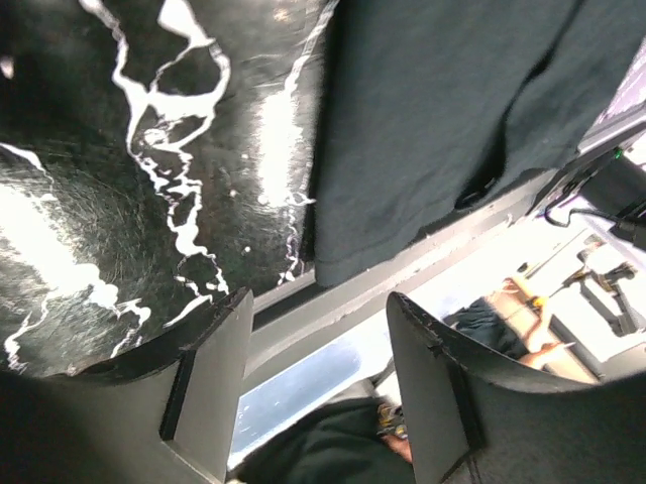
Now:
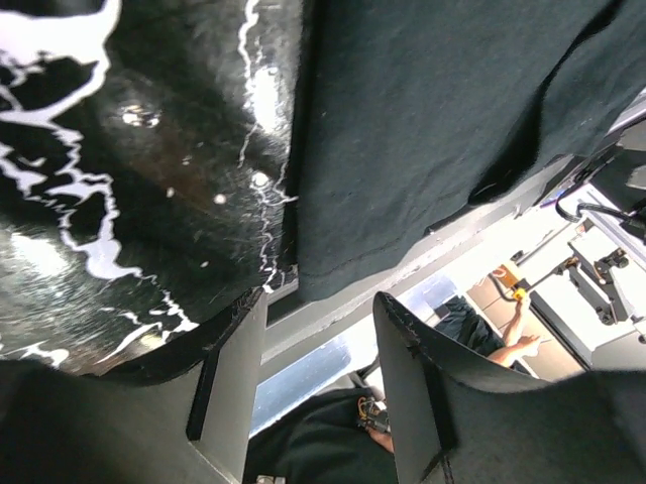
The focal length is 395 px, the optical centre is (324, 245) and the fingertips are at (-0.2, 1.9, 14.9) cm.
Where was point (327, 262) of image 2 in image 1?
[338, 251]
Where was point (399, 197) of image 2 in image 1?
[393, 201]
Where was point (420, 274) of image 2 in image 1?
[421, 277]
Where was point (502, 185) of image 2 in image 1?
[482, 193]
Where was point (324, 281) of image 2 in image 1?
[335, 267]
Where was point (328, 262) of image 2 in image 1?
[338, 251]
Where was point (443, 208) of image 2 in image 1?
[433, 212]
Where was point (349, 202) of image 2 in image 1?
[353, 203]
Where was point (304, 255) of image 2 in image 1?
[319, 245]
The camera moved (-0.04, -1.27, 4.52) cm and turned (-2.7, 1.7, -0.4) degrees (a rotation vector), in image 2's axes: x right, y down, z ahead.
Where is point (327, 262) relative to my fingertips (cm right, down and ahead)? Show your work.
In image 1: (338, 251)
Lens distortion: small
Corrected for the turn = (338, 251) rotated by (2.7, -1.7, 0.4) degrees = (326, 232)
Shift in y = 232 − 262 = -30 px
Pixels from centre = 232 − 245 = -13 px
Depth = (focal length × move down − pixels from centre × move ahead) ÷ shift = (395 × (-1.27) − (-13) × 4.52) ÷ (-30) = (-501.65 − (-58.76)) ÷ (-30) = -442.89 ÷ (-30) = 14.8 cm
Right of the camera = (x − centre x) × depth ÷ focal length = (327 − 324) × 14.8 ÷ 395 = 0.1 cm
Down from the camera = (y − centre y) × depth ÷ focal length = (262 − 245) × 14.8 ÷ 395 = 0.6 cm
From the fingertips = (right, down, depth) − fingertips = (0.1, 0.6, 14.8) − (-0.2, 1.9, 14.9) = (0.3, -1.3, -0.1) cm
Between the fingers? maybe
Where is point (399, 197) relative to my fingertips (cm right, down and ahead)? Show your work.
In image 1: (393, 201)
Lens distortion: small
Corrected for the turn = (393, 201) rotated by (2.7, -1.7, 0.4) degrees = (382, 183)
Shift in x = 382 − 399 = -17 px
Pixels from centre = 382 − 324 = 58 px
Depth = (focal length × move right − pixels from centre × move ahead) ÷ shift = (395 × (-0.04) − 58 × 4.52) ÷ (-17) = (-15.8 − 262.16) ÷ (-17) = -277.96 ÷ (-17) = 16.4 cm
Right of the camera = (x − centre x) × depth ÷ focal length = (399 − 324) × 16.4 ÷ 395 = 3.1 cm
Down from the camera = (y − centre y) × depth ÷ focal length = (197 − 245) × 16.4 ÷ 395 = -2.0 cm
From the fingertips = (right, down, depth) − fingertips = (3.1, -2.0, 16.4) − (-0.2, 1.9, 14.9) = (3.3, -3.9, 1.5) cm
Between the fingers? no
